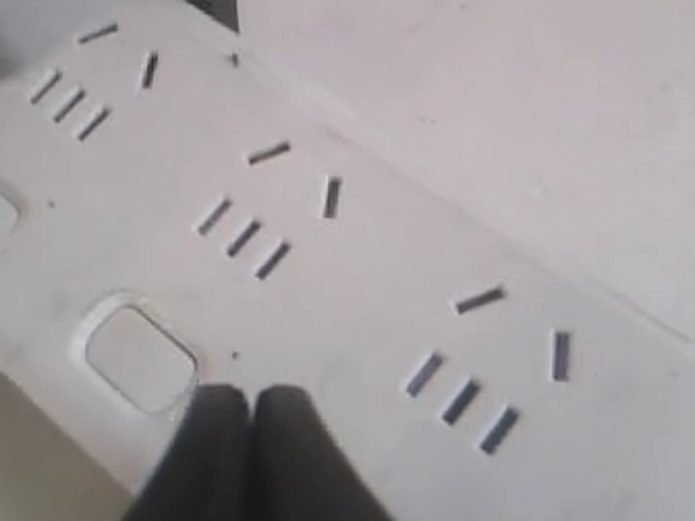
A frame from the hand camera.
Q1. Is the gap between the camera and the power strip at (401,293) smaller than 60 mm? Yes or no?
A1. no

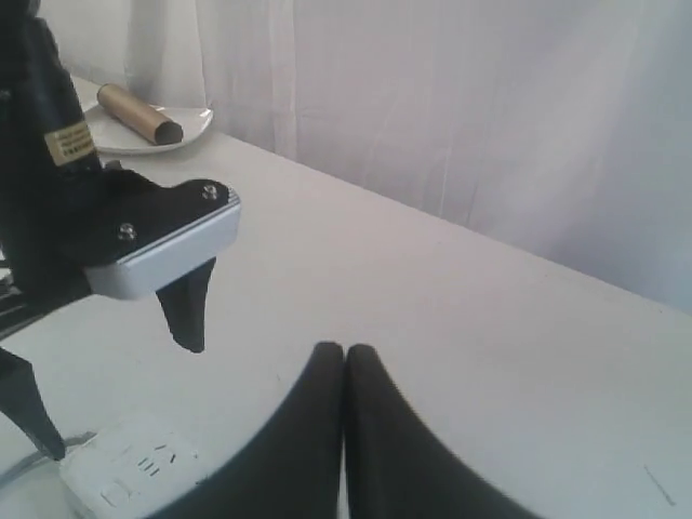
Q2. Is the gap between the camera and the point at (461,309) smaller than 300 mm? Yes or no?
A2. no

